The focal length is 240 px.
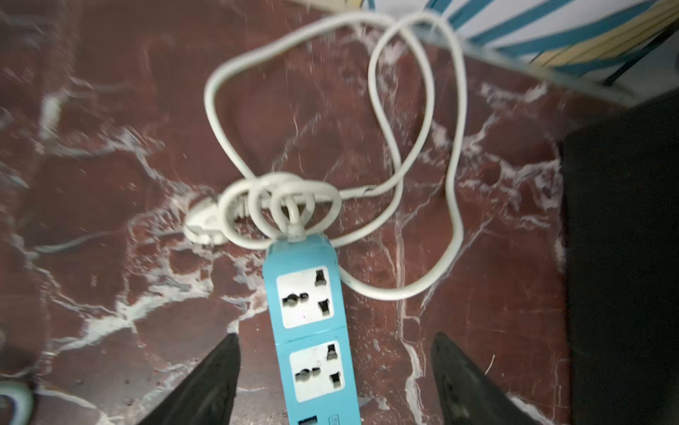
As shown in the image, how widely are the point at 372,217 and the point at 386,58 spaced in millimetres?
156

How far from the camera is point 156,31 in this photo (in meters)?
0.214

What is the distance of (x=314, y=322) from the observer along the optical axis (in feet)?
0.527

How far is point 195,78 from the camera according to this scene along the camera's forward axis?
21.5cm

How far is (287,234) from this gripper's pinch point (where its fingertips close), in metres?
0.092

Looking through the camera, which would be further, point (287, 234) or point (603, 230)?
point (603, 230)

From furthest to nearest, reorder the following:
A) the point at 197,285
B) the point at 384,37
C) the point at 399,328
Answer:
the point at 384,37 → the point at 399,328 → the point at 197,285

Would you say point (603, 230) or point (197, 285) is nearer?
point (197, 285)

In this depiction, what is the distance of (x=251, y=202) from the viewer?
0.160m

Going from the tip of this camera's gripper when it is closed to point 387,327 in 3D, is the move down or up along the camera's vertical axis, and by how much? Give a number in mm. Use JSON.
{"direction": "down", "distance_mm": 50}

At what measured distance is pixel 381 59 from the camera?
24.8 centimetres

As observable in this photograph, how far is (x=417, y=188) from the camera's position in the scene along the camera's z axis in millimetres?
238

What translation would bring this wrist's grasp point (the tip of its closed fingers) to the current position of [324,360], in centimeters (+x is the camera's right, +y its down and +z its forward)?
(-0.7, 4.6, 6.8)

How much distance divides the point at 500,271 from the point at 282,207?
225mm

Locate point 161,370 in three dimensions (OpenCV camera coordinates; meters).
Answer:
(-0.135, 0.118, 0.186)

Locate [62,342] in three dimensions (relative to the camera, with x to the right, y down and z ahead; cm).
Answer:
(-20.3, 9.3, 17.8)

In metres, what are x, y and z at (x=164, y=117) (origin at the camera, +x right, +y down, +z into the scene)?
(-0.147, -0.074, 0.207)

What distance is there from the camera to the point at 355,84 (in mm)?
239

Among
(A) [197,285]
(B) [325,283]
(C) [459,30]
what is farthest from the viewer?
(C) [459,30]

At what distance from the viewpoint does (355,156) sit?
231 mm

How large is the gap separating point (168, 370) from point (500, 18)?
44.9 cm

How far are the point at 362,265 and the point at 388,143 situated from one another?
114 millimetres

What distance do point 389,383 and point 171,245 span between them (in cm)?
21.8

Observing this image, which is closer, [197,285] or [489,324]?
[197,285]

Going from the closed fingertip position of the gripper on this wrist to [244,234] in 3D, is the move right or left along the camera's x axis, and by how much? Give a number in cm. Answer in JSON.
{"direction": "left", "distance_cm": 7.8}

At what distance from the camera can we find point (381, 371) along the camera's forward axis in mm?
213

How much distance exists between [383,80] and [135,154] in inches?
9.32
